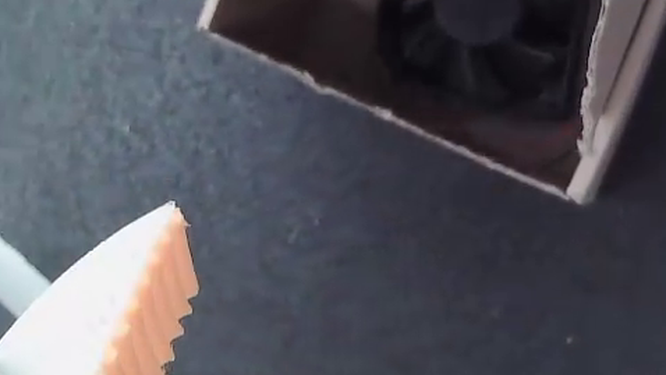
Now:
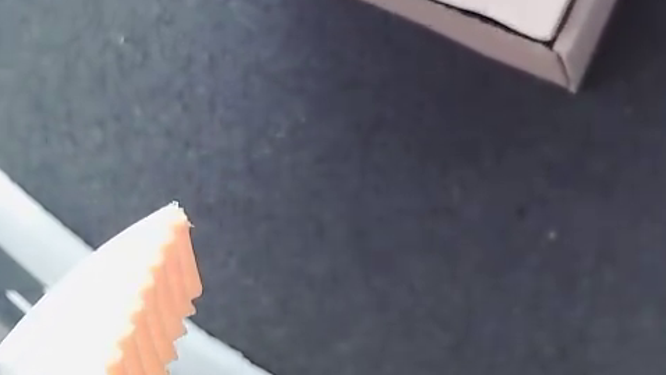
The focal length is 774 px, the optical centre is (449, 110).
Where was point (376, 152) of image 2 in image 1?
[392, 257]
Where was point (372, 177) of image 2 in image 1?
[389, 281]
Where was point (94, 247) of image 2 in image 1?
hidden
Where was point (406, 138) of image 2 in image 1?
[422, 243]
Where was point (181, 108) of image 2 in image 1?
[192, 203]
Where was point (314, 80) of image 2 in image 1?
[325, 181]
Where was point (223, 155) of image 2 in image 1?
[238, 253]
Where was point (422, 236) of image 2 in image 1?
[441, 339]
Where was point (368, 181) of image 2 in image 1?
[385, 285]
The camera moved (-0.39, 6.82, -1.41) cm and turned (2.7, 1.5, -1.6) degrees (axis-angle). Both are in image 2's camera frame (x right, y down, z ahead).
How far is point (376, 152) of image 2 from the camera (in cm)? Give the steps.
Match in image 1: (392, 257)
Lens distortion: small
Corrected for the turn = (392, 257) rotated by (-2.7, -1.5, 1.6) degrees = (366, 294)
Parallax in y = 294 - 152 = 142 px
Pixels from centre = 294 - 110 = 184 px
Depth = (focal length * move down - pixels from centre * move ahead) / parallax = (774 * 6.82 - 184 * (-1.41)) / 142 = (5278.68 - (-259.44)) / 142 = 5538.12 / 142 = 39.0 cm
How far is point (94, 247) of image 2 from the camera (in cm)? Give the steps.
Match in image 1: hidden, so can't triangulate
Depth ~ 41.7 cm
